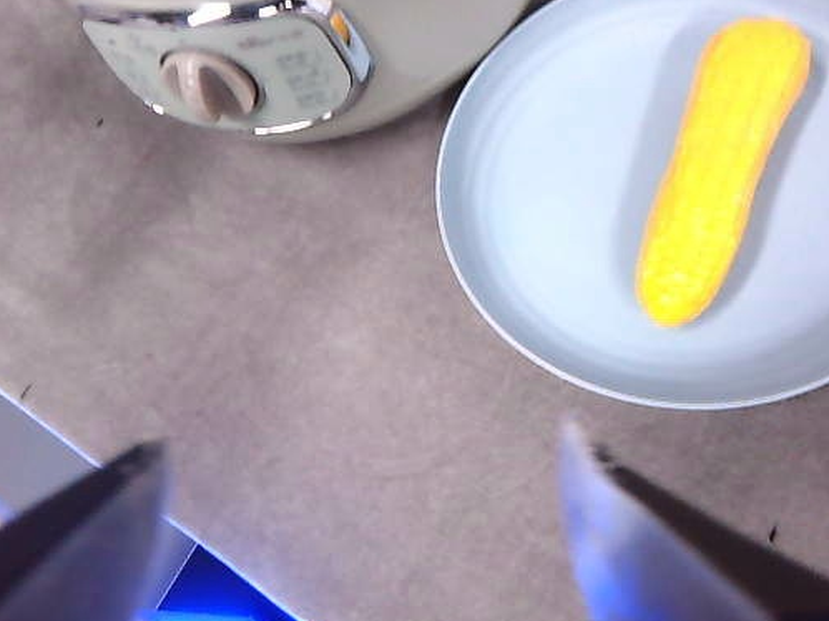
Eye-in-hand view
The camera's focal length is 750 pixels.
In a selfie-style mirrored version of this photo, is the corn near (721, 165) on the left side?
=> yes
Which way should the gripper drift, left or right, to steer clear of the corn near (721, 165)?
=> left
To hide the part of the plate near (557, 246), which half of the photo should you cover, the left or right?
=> right
